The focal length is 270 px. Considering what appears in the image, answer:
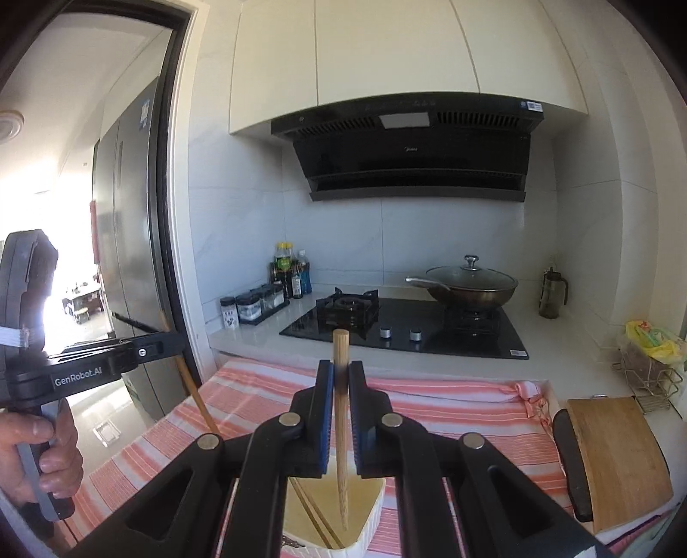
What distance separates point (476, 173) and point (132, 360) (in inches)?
40.56

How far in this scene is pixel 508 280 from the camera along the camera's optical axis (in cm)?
70.8

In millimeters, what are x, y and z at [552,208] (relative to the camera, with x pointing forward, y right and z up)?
(824, 876, 316)

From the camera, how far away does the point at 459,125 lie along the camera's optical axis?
0.713 m

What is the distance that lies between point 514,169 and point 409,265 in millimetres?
604

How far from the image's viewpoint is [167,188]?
65.4 cm

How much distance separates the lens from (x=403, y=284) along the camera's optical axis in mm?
1146

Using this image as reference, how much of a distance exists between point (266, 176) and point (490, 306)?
1.031 meters

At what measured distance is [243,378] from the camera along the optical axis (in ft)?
2.148

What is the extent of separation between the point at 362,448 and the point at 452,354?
2.147ft

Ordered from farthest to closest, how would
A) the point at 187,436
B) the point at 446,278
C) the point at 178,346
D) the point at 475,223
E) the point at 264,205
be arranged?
the point at 264,205
the point at 475,223
the point at 446,278
the point at 187,436
the point at 178,346

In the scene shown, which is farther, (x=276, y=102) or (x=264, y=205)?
(x=264, y=205)

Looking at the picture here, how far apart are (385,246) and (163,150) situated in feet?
3.102

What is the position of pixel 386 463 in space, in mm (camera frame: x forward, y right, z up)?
(62, 13, -53)

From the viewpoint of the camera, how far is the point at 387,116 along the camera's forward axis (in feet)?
2.344

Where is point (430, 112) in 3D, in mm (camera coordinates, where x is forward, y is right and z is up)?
(650, 261, 506)

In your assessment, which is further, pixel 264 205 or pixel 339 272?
pixel 339 272

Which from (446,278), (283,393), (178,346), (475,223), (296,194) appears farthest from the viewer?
(296,194)

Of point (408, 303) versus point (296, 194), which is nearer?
point (408, 303)

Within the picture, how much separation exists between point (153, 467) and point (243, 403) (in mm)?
279

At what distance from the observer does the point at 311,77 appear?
0.691 metres

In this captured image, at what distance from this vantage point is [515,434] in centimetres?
38.4

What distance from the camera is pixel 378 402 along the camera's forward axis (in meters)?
0.086
